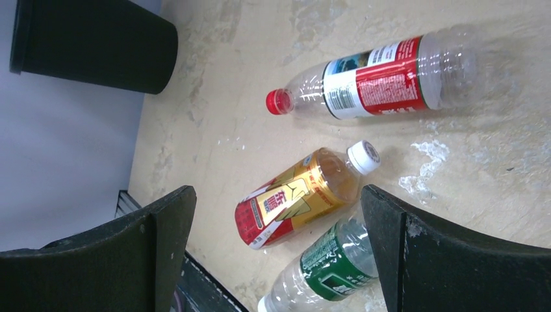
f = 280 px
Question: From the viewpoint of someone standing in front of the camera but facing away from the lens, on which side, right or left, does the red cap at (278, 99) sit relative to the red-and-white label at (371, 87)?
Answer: left

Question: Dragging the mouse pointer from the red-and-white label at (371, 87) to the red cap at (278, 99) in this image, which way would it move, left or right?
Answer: left

